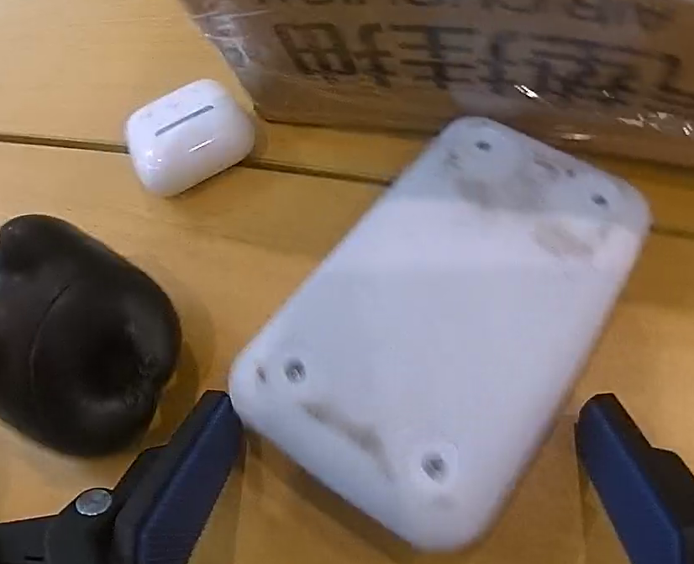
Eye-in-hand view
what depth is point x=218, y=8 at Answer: about 0.126 m
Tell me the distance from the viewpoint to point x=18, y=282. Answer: about 0.113 m
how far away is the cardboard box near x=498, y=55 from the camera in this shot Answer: about 0.121 m
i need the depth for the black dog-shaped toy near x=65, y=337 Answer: about 0.117 m
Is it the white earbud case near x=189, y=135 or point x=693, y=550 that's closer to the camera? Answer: point x=693, y=550
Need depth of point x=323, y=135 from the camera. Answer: about 0.189 m
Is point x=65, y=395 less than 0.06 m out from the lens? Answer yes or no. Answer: no
